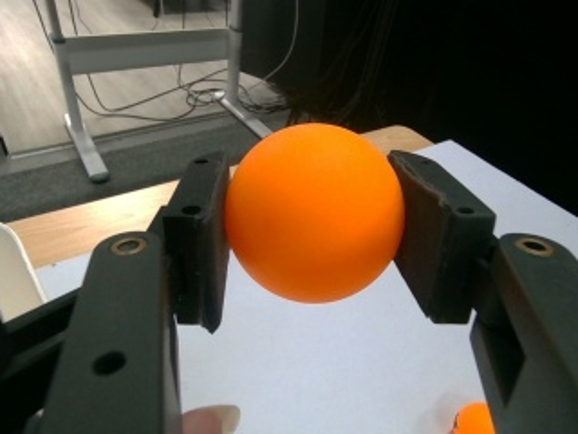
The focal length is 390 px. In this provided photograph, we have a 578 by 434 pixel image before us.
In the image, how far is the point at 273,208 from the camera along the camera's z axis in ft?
0.305

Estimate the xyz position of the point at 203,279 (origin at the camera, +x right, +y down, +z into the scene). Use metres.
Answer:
(-0.018, 0.013, 0.084)

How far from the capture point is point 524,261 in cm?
7.2

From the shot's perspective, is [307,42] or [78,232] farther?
[307,42]

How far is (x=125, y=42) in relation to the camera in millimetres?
1543

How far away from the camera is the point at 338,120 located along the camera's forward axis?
1750 millimetres

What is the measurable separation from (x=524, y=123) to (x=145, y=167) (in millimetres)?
1380

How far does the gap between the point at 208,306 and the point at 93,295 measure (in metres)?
0.029

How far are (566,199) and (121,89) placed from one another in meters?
2.095

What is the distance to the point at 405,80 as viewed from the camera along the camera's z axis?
5.186 feet

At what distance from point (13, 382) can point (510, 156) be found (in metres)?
1.446

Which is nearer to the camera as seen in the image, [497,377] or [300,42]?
[497,377]

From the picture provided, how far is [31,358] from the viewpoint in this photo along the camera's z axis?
65mm

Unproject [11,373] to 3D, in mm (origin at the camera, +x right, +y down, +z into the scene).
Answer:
(-45, 25, 62)

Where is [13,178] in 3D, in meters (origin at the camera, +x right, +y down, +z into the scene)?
(-1.020, -0.144, 1.417)

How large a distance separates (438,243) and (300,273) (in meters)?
0.032

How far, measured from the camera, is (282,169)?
0.095 m

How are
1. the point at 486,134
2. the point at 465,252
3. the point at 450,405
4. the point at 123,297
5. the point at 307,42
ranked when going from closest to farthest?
the point at 123,297 < the point at 465,252 < the point at 450,405 < the point at 486,134 < the point at 307,42

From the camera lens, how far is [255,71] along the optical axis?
2076mm

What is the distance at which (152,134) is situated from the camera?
181.8 centimetres

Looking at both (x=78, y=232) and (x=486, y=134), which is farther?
(x=486, y=134)

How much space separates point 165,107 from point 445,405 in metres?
2.045

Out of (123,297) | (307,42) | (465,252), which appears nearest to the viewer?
(123,297)
